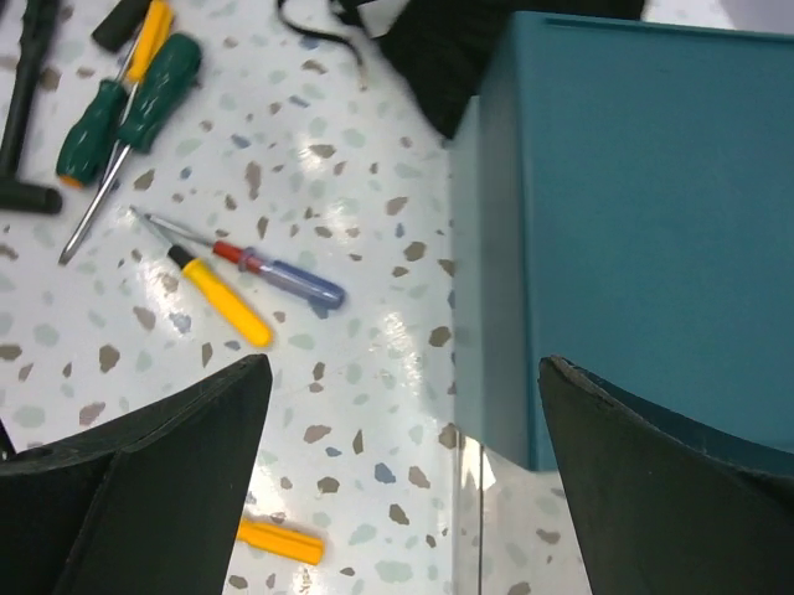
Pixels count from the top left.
Would the black ribbed tool handle at (114, 31) remain out ahead of the end effector after it moves 80 centimetres forward?
=> No
Is the black ribbed tool handle at (114, 31) positioned to the left or right of the gripper in this frame?
=> Left
Distance the end effector must still advance to come level with the hammer at (17, 195)? [cm]
=> 19.8 centimetres
The hammer at (17, 195): left or right of the hand?
=> Left
